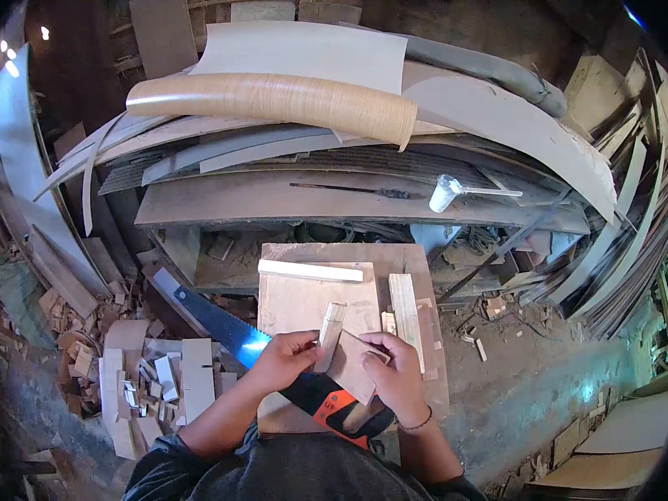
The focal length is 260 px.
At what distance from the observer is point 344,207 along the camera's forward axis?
643 mm

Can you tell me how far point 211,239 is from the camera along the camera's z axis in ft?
3.391

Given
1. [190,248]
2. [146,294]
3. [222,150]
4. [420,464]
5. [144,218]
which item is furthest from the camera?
[146,294]

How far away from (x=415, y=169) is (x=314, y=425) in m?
0.693

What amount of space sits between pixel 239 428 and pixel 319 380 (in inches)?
8.18

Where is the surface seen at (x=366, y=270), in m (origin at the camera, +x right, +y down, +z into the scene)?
(0.072, 0.044, 0.559)

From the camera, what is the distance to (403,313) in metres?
0.518

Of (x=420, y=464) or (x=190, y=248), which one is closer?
(x=420, y=464)

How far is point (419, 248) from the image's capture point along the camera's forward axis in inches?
24.96

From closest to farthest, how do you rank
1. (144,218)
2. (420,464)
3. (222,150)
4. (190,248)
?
(420,464) → (222,150) → (144,218) → (190,248)

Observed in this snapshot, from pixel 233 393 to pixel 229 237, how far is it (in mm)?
849

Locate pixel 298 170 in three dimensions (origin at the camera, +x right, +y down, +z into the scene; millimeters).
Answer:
(-90, -205, 635)

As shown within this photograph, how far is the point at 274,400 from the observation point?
40.4 centimetres

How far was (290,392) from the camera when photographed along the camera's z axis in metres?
0.464

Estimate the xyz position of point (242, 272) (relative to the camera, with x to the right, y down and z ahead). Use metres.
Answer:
(-0.375, 0.091, 1.010)

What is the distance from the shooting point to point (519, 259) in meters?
1.117

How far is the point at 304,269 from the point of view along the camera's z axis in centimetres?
53.5

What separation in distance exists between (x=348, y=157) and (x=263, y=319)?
0.466 m

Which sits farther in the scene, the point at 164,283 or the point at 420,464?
the point at 164,283

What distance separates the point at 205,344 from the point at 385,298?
611 millimetres

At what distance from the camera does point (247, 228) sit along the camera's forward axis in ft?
3.507

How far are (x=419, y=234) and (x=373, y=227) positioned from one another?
0.196m
